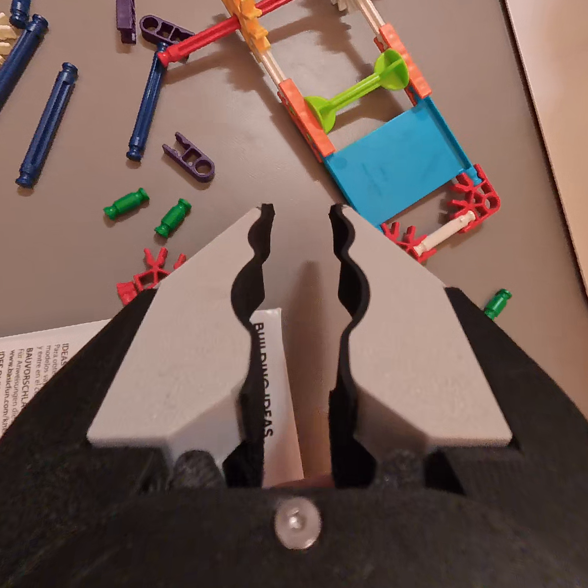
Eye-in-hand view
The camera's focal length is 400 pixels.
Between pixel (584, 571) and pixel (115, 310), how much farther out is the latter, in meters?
0.109 metres.
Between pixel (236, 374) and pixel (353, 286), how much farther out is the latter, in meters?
0.028 metres.
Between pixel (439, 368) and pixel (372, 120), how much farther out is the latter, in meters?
0.108 metres.
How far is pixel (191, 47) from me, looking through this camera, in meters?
0.161 metres.
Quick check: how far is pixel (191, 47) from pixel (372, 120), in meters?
0.088 metres.
